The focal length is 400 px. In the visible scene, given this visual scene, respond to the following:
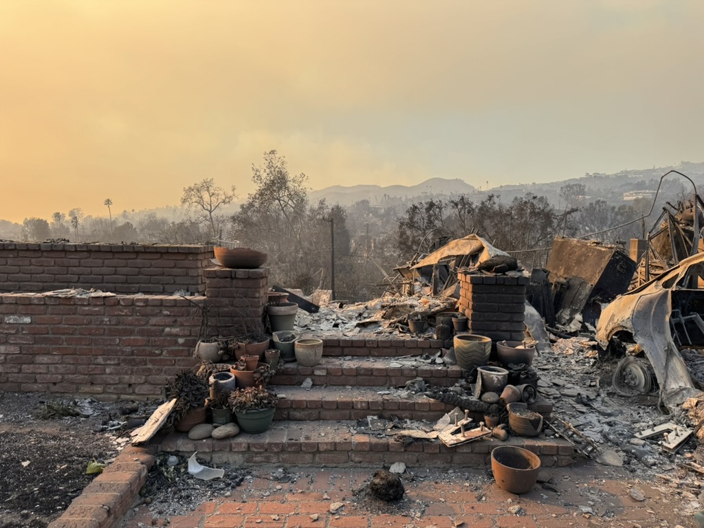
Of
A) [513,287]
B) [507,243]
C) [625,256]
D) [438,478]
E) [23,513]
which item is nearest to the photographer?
[23,513]

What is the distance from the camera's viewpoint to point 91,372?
4.28 metres

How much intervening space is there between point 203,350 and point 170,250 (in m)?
1.40

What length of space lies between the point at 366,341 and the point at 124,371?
2.59m

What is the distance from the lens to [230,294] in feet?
13.9

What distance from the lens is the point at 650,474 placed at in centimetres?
315

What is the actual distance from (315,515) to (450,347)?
229 centimetres

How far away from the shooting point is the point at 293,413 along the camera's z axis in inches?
141

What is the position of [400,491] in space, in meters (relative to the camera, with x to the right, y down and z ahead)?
(0.33, 1.56, 2.75)

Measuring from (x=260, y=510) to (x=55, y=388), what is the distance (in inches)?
121

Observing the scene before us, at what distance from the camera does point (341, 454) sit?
3158 mm

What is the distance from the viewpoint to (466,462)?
317 centimetres

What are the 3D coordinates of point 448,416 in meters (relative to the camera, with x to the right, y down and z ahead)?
(0.83, 1.32, 3.47)

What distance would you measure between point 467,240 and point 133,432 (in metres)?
5.94

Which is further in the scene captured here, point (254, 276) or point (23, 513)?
point (254, 276)

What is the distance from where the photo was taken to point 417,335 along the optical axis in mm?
4547

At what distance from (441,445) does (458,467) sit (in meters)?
0.22

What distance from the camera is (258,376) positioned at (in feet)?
11.8

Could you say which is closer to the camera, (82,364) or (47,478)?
(47,478)

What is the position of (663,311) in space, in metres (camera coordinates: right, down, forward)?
(3.41, 0.52, 4.41)

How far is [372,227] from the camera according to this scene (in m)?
57.2

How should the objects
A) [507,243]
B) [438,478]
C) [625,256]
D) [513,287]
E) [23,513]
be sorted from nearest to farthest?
1. [23,513]
2. [438,478]
3. [513,287]
4. [625,256]
5. [507,243]

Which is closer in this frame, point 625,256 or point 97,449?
point 97,449
